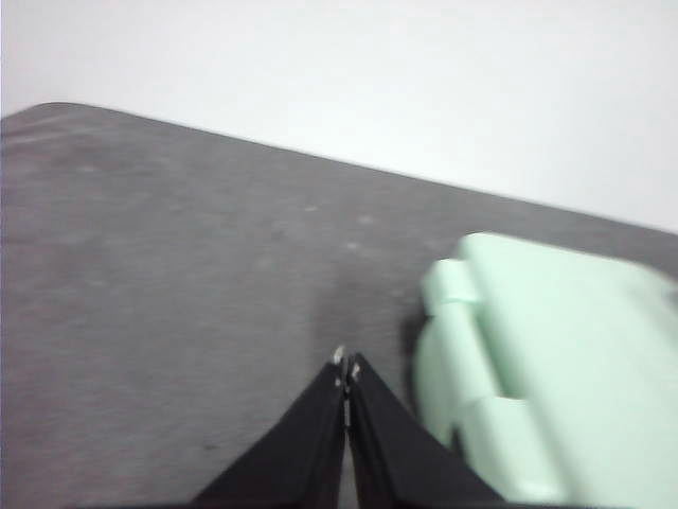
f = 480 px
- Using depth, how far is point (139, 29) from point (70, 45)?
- 9.6 cm
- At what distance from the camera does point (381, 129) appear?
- 69.4 cm
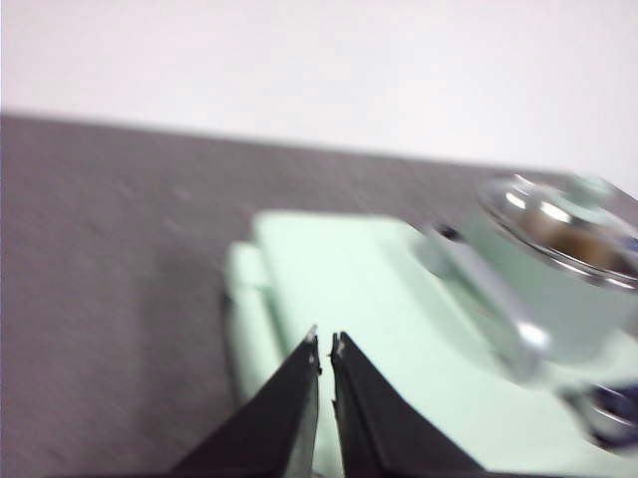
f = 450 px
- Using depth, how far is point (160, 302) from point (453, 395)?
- 26.0 cm
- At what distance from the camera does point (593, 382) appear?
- 36.1 cm
